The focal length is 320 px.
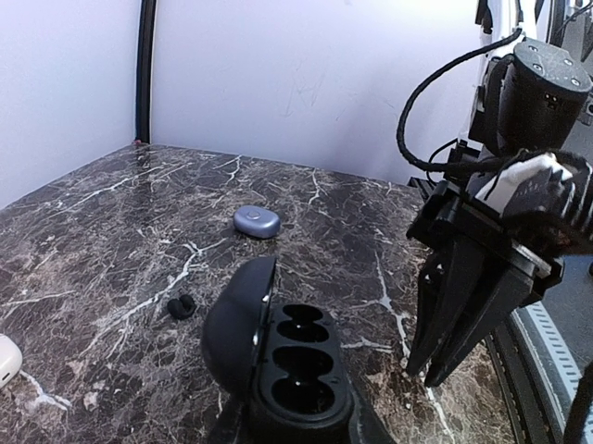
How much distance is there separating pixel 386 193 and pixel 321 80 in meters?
0.302

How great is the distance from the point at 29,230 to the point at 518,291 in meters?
0.526

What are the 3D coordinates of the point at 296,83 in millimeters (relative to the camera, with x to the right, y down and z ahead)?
(16, -325, 692)

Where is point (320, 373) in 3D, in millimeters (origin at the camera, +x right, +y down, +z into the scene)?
(9, 42, 83)

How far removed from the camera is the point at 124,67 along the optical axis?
0.656 meters

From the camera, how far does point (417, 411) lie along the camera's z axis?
0.075 metres

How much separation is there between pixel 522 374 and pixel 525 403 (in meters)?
0.038

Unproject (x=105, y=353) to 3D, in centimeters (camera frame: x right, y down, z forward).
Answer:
(-15.0, 10.7, 21.5)

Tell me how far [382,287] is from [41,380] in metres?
0.347

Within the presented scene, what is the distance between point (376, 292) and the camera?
0.335m

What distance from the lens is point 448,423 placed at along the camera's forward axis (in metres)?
0.058

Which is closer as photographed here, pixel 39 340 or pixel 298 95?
pixel 39 340

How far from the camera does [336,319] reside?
0.961 feet

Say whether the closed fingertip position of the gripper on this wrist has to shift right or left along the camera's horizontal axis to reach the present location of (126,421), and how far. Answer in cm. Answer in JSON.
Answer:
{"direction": "left", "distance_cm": 11.4}

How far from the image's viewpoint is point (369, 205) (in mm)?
547

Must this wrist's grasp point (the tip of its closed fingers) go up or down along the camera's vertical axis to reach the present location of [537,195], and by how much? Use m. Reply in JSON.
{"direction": "up", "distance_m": 0.064}

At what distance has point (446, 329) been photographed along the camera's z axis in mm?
147

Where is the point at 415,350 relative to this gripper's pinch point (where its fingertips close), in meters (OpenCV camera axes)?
(0.070, 0.018, 0.069)

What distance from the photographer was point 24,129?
41.7cm

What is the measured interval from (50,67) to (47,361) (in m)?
0.540

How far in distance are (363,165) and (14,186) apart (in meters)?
0.754

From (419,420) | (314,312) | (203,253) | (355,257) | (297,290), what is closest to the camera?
(419,420)

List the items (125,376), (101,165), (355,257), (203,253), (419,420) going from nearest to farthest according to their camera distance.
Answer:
1. (419,420)
2. (125,376)
3. (203,253)
4. (355,257)
5. (101,165)

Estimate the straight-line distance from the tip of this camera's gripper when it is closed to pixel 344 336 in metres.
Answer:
0.194

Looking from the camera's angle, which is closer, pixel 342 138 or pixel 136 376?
pixel 136 376

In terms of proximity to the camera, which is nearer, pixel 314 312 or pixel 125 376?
pixel 314 312

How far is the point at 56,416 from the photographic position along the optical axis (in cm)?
15.4
